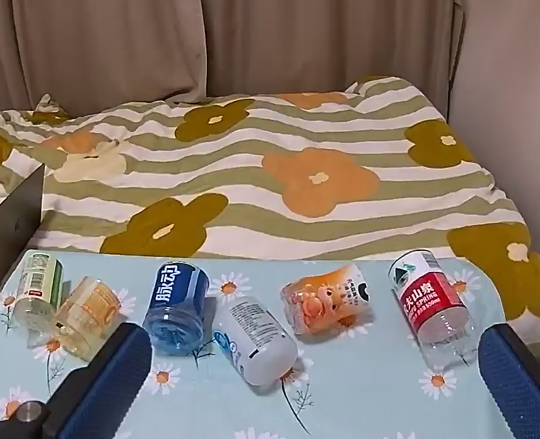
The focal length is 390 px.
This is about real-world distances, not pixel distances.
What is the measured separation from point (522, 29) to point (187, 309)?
1.10 metres

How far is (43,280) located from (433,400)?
1.543 feet

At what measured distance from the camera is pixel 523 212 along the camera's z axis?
928 mm

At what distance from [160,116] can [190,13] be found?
38.3cm

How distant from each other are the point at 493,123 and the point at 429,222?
2.012 ft

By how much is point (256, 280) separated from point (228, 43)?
3.963 ft

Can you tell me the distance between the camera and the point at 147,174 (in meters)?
1.06

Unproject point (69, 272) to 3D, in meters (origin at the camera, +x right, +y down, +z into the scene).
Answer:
(-0.295, 0.077, 0.511)

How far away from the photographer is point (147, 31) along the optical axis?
4.238 ft

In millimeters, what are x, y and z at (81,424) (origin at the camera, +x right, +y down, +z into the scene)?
(-42, 44, 69)

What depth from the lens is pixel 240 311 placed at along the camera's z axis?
1.224ft

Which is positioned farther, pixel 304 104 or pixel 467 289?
pixel 304 104

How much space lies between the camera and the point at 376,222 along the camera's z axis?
0.81 m

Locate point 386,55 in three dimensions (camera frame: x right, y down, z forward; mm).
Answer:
(472, -688, 1462)

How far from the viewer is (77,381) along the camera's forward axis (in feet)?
0.26

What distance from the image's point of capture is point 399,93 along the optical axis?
4.124ft

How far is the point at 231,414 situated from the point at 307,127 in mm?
969

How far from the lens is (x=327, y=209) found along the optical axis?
87.9 cm

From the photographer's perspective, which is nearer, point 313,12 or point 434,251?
point 434,251

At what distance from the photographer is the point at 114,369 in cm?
8.8

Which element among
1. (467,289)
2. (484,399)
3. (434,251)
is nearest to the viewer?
(484,399)

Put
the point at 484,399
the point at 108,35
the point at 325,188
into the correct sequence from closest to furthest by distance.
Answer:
the point at 484,399
the point at 325,188
the point at 108,35

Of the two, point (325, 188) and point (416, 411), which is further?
point (325, 188)
